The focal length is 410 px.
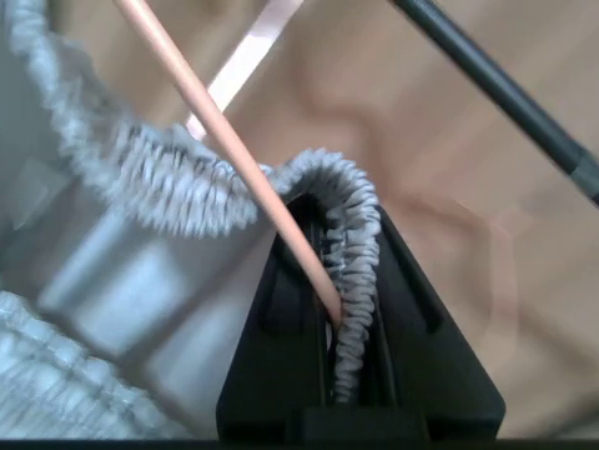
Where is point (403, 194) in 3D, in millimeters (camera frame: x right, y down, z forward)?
(139, -41, 540)

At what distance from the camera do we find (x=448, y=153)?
49.8 centimetres

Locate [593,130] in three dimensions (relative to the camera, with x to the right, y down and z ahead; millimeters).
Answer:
(320, -103, 434)

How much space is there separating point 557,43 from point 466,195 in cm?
18.9

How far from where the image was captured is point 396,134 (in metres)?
0.51

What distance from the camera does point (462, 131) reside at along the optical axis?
483mm

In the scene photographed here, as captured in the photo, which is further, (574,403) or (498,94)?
(574,403)

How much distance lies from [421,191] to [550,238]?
0.546 ft

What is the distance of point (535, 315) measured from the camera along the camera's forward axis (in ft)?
1.75

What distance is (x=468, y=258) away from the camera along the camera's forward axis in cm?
54.3

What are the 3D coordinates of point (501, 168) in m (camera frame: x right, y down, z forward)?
(0.244, -0.069, 0.486)

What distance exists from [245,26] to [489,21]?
11.62 inches

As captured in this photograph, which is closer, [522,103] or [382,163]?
[522,103]

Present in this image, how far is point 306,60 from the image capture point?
0.52 metres

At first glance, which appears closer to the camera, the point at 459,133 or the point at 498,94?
the point at 498,94

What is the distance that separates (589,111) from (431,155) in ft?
0.56

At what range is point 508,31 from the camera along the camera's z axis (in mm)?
421

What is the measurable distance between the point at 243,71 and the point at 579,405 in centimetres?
66.5

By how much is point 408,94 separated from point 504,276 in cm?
27.0

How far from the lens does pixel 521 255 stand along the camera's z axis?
516 mm

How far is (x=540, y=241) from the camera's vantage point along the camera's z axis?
1.640ft
